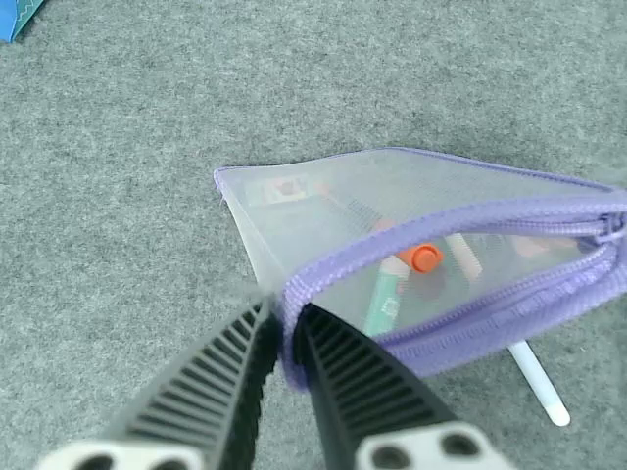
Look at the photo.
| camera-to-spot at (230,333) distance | 0.111m |
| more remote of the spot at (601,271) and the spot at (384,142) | The spot at (384,142) |
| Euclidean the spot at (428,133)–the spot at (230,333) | 0.261m |
